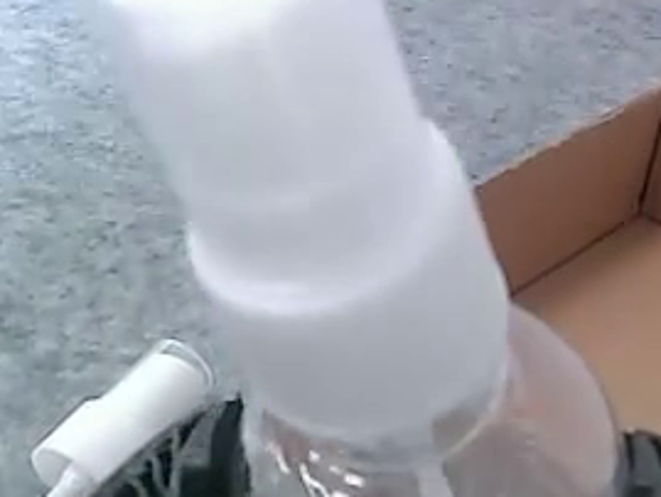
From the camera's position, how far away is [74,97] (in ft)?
1.331

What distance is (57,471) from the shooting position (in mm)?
259

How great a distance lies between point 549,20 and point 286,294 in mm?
403

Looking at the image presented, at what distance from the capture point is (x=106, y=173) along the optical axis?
0.370 metres

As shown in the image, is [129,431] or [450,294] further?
[129,431]

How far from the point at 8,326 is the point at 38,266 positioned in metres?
0.025

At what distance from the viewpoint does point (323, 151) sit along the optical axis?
0.082 m

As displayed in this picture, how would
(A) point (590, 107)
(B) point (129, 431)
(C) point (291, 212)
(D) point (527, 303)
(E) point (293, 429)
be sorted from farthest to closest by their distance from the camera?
(A) point (590, 107) > (D) point (527, 303) > (B) point (129, 431) > (E) point (293, 429) > (C) point (291, 212)

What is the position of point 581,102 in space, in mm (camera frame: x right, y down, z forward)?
(96, -56, 415)

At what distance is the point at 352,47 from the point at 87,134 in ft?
1.045

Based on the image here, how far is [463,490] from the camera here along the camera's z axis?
4.27 inches

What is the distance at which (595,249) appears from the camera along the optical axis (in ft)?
1.118

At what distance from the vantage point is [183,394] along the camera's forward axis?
0.276m

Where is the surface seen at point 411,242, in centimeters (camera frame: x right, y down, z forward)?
(0.7, 0.0, 8.9)

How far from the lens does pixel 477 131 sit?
0.396 metres

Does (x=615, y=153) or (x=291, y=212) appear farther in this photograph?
(x=615, y=153)

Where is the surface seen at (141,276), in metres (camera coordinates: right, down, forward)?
(-0.054, 0.008, 0.329)

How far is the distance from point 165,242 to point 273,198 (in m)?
0.262

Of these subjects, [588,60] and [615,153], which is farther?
[588,60]

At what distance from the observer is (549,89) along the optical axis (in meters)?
0.423

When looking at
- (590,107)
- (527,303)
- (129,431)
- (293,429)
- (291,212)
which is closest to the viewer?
(291,212)

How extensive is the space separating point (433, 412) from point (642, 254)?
255 millimetres
